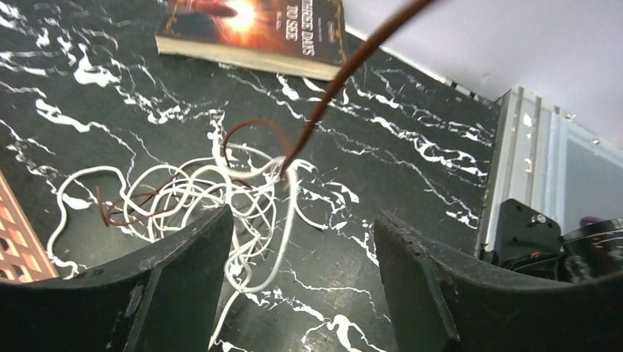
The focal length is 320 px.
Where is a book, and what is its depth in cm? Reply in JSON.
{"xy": [273, 36], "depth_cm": 36.2}
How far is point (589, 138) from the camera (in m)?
0.437
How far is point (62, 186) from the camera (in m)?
0.253
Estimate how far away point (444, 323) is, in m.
0.073
